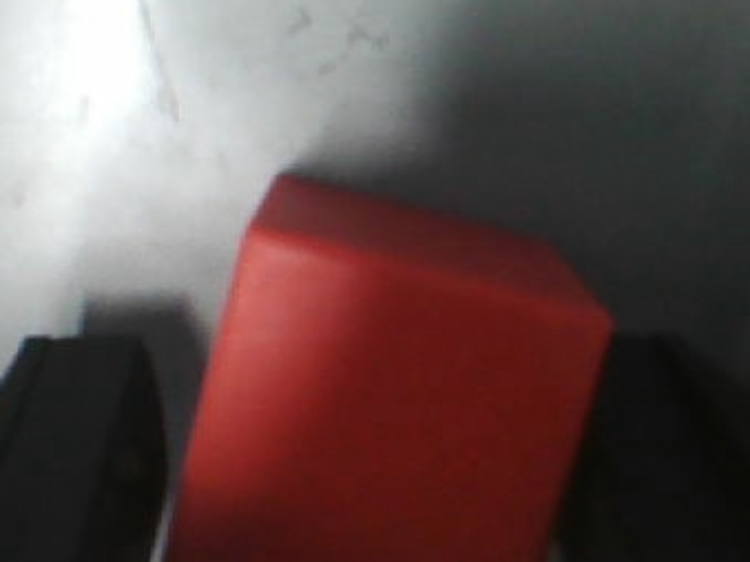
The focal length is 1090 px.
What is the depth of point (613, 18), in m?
0.14
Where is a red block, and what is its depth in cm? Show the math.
Position in the image: (403, 379)
Edges: (208, 372), (569, 467)
Span in pixels = sqrt((569 - 208)^2 + (467 - 372)^2) = 373 px
True span ≈ 3.4 cm
Distance = focal length * true span / span in pixels = 1090 * 3.4 / 373 = 9.9 cm
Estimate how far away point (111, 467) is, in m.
0.09
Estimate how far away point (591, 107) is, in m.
0.14
